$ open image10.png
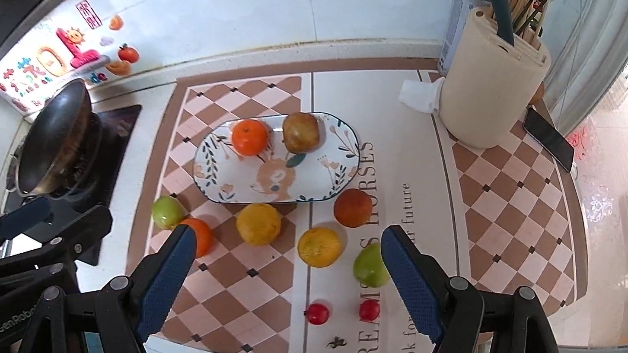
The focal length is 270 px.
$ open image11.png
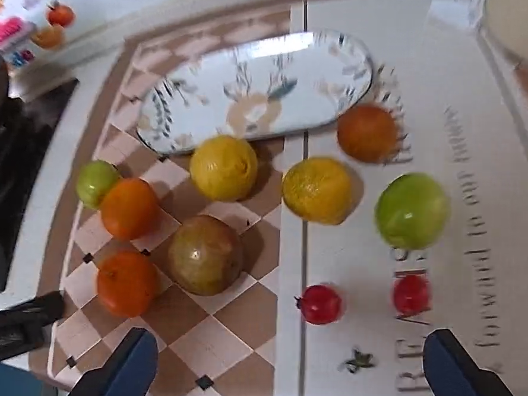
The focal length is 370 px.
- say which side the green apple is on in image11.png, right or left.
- right
